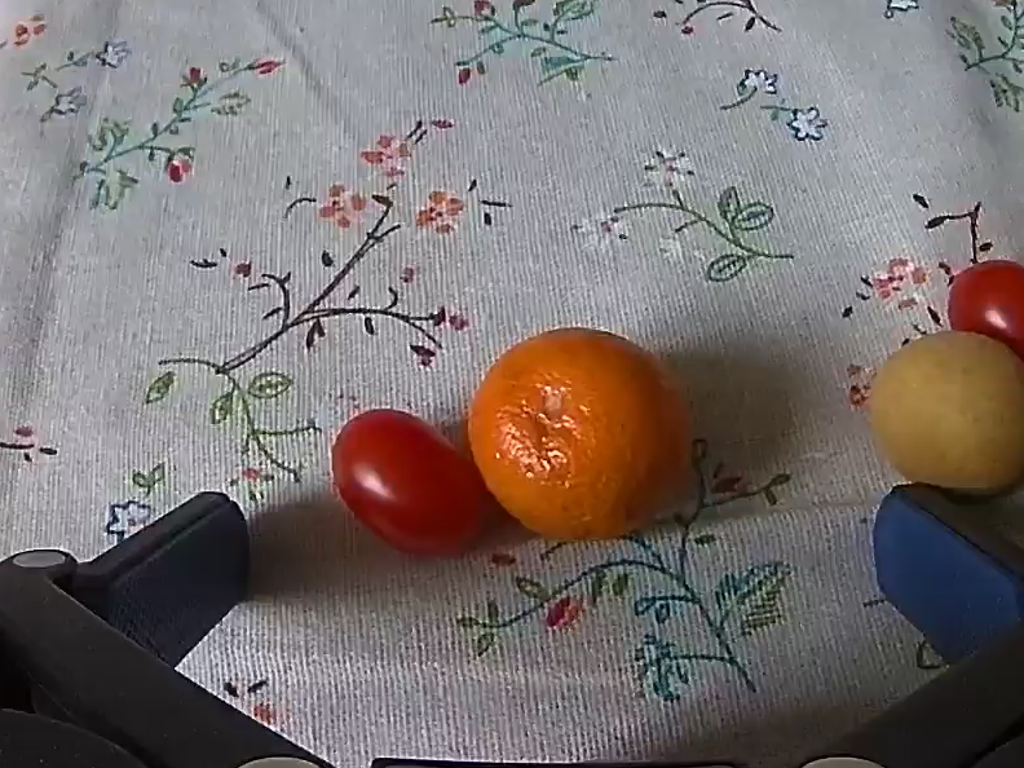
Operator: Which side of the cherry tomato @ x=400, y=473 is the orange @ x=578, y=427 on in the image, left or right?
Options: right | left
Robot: right
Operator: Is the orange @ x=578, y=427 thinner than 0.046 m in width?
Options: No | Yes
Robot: Yes
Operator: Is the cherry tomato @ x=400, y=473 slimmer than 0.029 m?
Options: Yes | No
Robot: Yes
